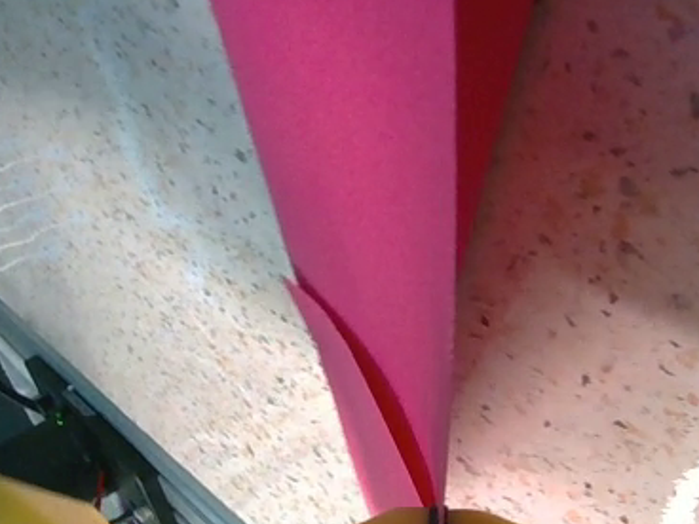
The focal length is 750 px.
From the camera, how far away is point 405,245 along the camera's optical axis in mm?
117

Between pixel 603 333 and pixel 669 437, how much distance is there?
19 millimetres

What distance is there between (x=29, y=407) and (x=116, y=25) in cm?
45.9

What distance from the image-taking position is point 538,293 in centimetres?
11.9

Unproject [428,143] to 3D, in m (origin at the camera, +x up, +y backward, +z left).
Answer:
(0.016, -0.102, -0.011)

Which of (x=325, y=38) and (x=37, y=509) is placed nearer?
(x=325, y=38)

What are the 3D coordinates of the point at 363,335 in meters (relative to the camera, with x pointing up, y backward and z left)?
(-0.014, -0.144, -0.003)

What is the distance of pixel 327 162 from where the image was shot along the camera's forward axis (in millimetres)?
130

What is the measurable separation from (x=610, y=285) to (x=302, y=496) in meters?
0.178

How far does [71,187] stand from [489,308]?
8.71 inches

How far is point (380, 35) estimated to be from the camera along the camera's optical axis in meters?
0.103

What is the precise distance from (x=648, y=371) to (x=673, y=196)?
3.0 centimetres

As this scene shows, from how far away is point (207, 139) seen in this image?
189 mm

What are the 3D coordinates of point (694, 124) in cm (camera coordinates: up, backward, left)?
(1.6, -8.5, -4.1)

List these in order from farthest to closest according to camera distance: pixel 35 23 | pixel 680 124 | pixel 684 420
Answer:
pixel 35 23 → pixel 684 420 → pixel 680 124

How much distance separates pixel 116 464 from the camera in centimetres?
46.9

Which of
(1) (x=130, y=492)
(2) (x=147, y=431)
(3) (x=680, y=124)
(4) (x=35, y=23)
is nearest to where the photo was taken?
(3) (x=680, y=124)

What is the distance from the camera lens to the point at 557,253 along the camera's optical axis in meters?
0.112

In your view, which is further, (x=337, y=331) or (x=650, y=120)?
(x=337, y=331)

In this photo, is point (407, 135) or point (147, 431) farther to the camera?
point (147, 431)

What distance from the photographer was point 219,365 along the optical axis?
0.263m

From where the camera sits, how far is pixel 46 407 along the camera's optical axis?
22.07 inches

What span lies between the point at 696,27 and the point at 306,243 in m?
0.090
